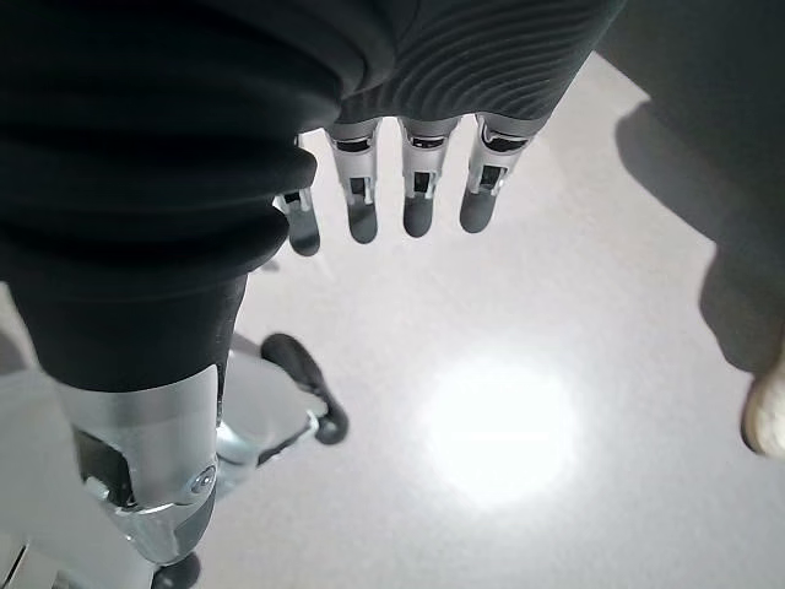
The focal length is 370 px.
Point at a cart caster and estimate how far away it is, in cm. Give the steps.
Location: (282, 350)
Edges: (272, 335), (342, 439)
Apparent span = sqrt((342 - 272)^2 + (439 - 335)^2) = 125 px
Actual span ≈ 20.2 cm
Distance from the camera = focal length * actual span / apparent span = 370 * 20.2 / 125 = 59.8 cm
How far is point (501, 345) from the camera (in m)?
0.633
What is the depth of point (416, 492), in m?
0.594
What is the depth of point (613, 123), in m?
0.702
